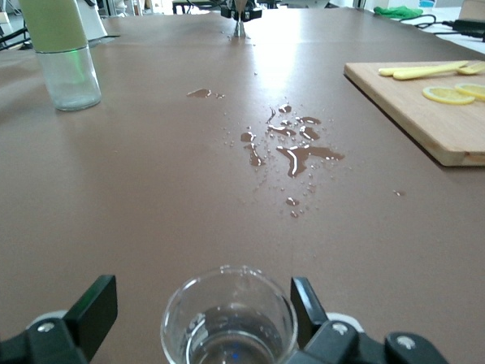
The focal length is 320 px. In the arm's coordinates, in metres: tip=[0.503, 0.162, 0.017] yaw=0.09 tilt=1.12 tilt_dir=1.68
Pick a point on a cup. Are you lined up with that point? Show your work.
Cup: pixel (229, 322)
Where the gripper would land if lowered vertically: (206, 284)
Gap right in the picture ≈ 0.011 m
Gap up in the picture ≈ -0.016 m
Picture right, in the arm's axes = (cos(yaw), sin(yaw)) = (cos(0.09), sin(0.09)) = (0.996, 0.090)
Picture up, in the arm's axes = (-sin(yaw), cos(yaw)) = (-0.090, 0.996)
Move = gap right · picture right + gap up · picture up = 0.011 · (0.996, 0.090) + (-0.016) · (-0.090, 0.996) = (0.012, -0.015) m
New position = tip + move = (0.503, 0.162) + (0.012, -0.015) = (0.515, 0.147) m
Distance to move = √(0.012² + (-0.015)²) = 0.019 m
Lined up (within 0.02 m)? 0.019 < 0.02, so yes
